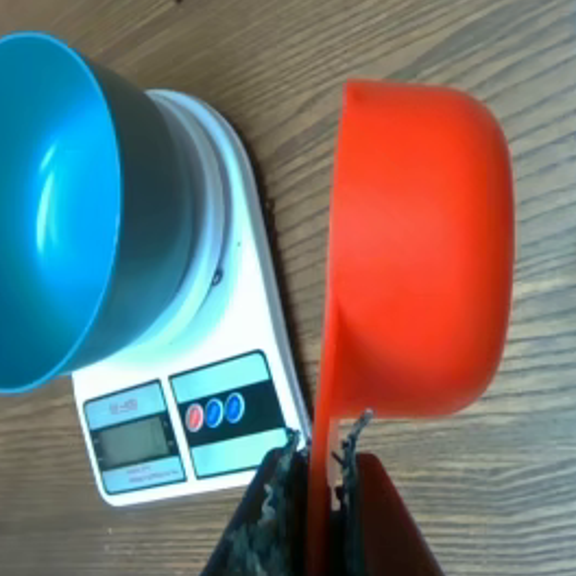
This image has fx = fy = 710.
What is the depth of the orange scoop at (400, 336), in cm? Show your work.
True size: about 2.4 cm
Edges: (325, 331), (503, 345)
Apparent size = sqrt((503 - 325)^2 + (345 - 331)^2) = 179 px
Depth = focal length * true size / apparent size = 710 * 2.4 / 179 = 9.5 cm
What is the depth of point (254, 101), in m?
0.39
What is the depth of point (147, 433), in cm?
38.3
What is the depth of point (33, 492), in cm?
46.4
